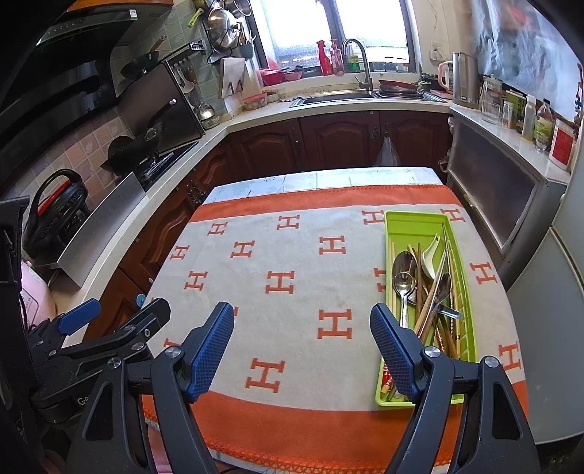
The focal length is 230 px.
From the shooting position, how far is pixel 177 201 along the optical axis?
654 mm

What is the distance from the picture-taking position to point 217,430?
208 mm

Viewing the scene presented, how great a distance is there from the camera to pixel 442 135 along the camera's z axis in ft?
2.691

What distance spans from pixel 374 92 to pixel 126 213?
134.1 centimetres

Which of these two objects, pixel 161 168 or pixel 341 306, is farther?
pixel 161 168

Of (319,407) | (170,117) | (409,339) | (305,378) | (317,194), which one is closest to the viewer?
(409,339)

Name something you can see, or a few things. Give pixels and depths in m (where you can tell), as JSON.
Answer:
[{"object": "white ceramic spoon", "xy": [430, 255], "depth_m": 0.320}, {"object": "sink", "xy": [350, 94]}, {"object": "green plastic tray", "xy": [414, 222], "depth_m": 0.356}]

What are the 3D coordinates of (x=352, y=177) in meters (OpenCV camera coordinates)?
(0.132, -0.192, 0.551)

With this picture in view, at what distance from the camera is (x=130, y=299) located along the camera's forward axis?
451mm

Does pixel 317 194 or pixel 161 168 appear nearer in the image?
pixel 317 194

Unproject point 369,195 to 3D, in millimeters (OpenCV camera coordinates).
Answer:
(151, -122, 474)

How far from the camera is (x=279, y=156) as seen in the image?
1035 mm

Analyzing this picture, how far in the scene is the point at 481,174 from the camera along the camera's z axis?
2.027 ft

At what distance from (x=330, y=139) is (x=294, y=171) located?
253 millimetres

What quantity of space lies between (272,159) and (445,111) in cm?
89.2

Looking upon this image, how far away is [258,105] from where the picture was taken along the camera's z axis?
1.113 metres

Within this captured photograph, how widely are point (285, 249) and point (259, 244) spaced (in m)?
0.058

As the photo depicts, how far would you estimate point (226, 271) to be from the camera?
40.3cm
